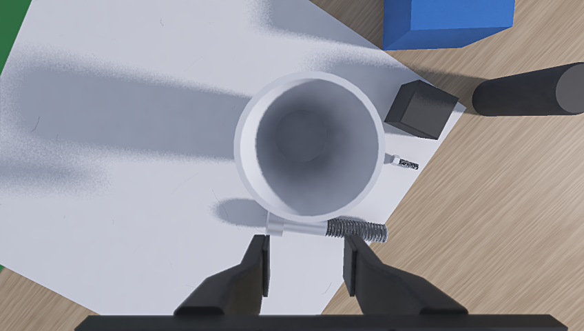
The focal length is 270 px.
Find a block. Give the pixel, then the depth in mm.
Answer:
(443, 23), 161 mm

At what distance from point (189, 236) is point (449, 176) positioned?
0.23 m

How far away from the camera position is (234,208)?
230mm

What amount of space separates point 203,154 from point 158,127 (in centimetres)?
4.2

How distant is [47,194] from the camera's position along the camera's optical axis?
22.7 centimetres

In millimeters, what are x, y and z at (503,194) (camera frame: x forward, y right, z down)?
(232, 183, 25)

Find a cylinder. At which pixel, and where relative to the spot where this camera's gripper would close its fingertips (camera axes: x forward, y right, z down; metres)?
(533, 93), offset (0.031, 0.139, -0.088)

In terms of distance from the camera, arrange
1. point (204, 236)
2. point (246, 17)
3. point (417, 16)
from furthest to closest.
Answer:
1. point (204, 236)
2. point (246, 17)
3. point (417, 16)

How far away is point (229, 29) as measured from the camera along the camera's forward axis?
20.6 cm

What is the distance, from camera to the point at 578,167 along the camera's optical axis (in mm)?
228

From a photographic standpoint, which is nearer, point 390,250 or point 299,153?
point 299,153

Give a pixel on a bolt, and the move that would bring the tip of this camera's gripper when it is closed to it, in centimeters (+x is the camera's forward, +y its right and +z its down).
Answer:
(327, 228), offset (8.2, 2.1, 0.6)

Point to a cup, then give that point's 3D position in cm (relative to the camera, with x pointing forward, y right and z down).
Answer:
(309, 146), at (21.8, 1.4, -1.5)

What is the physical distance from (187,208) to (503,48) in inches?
11.32

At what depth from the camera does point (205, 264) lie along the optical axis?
23.9 cm

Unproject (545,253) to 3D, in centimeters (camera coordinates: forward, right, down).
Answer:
(24.2, 22.9, 7.9)

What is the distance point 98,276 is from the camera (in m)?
0.24

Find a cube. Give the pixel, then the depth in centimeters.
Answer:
(421,109), 18.6 centimeters

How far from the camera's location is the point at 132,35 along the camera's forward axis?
206 millimetres

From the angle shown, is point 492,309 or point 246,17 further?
point 492,309

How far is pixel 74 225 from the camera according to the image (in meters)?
0.23

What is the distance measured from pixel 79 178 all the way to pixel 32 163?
3.9 centimetres
